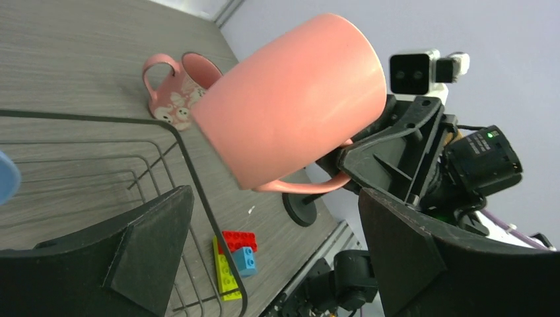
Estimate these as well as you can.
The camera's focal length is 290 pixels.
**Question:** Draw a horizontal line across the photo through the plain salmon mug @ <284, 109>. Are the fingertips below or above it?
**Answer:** In the photo, the fingertips are below the plain salmon mug @ <284, 109>.

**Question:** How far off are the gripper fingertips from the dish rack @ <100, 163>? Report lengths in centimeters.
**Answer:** Close to 33.9cm.

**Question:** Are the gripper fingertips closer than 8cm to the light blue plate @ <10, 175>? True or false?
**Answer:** false

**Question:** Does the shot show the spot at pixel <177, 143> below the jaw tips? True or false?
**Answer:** False.

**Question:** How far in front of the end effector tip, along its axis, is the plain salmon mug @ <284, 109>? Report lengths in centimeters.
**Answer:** Roughly 3.0cm.

